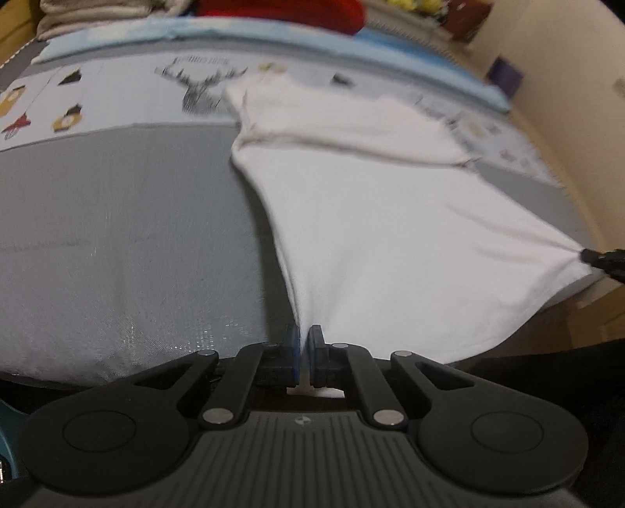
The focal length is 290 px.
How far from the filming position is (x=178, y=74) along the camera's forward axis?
0.427 m

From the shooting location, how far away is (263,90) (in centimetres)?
43.8

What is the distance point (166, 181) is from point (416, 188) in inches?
12.67

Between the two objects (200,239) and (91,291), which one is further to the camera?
(200,239)

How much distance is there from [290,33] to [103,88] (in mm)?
548

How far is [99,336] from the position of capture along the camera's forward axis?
20.5cm

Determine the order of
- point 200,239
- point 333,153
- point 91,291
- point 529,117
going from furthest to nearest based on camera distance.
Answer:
point 529,117 > point 333,153 > point 200,239 > point 91,291

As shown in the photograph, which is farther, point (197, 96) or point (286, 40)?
point (286, 40)

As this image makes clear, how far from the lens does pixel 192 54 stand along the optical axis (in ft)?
1.585

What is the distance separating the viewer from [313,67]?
580mm

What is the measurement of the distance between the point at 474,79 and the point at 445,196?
127.3 centimetres

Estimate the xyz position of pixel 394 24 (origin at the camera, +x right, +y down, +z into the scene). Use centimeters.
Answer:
(48.0, -127.3, 111.4)

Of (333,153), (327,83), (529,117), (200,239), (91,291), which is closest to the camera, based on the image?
(91,291)

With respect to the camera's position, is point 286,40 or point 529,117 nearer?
point 286,40

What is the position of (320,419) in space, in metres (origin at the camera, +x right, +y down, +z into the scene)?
(0.004, 0.036, 0.060)

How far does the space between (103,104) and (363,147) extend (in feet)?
1.409

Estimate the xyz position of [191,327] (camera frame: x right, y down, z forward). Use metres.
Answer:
(-0.100, 0.058, 0.238)

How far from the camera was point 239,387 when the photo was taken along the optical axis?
73 millimetres

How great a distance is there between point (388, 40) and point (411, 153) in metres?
0.948

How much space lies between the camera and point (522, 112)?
1.171 metres

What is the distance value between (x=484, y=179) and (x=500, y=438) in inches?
26.20

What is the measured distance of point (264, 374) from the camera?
3.88 inches

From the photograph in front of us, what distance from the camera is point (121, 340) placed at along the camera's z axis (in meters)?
0.211
